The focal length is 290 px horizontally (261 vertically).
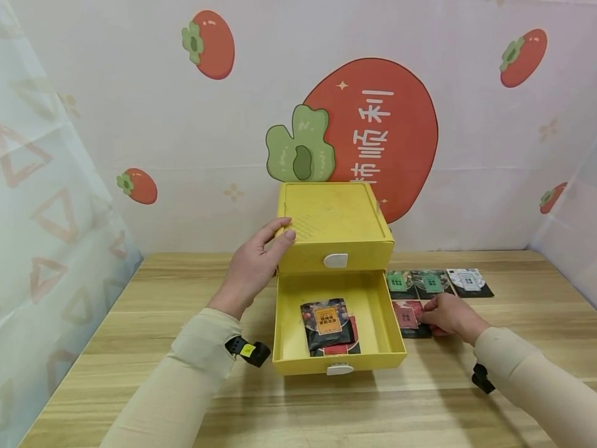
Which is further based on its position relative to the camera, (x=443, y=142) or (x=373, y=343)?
(x=443, y=142)

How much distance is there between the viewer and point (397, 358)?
404 mm

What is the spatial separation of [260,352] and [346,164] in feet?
1.336

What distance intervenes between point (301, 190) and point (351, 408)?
0.415m

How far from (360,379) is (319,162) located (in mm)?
437

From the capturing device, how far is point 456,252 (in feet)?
2.397

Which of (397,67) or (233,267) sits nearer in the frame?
(233,267)

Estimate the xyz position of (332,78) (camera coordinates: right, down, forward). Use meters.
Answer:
(0.056, -0.268, 0.480)

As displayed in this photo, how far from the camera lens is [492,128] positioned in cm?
52.9

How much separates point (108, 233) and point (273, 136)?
0.430 m

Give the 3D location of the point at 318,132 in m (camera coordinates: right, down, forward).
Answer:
(0.037, -0.187, 0.536)

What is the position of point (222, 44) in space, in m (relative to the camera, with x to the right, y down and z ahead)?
(-0.111, -0.293, 0.445)

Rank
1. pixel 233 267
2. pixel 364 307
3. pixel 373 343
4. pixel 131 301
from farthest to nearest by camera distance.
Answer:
pixel 131 301 → pixel 364 307 → pixel 373 343 → pixel 233 267

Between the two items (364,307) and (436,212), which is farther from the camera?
(436,212)

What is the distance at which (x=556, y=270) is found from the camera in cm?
65.1

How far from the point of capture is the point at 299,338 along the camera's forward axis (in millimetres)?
475

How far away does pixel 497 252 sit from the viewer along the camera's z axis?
0.731m

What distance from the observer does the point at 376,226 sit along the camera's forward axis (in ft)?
1.555

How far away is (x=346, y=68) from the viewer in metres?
0.472

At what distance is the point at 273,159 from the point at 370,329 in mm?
388

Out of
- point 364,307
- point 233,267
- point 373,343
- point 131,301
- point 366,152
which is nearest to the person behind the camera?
point 233,267

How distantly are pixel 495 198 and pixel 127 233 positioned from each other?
34.01 inches

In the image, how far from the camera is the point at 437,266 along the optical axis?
68.3 centimetres
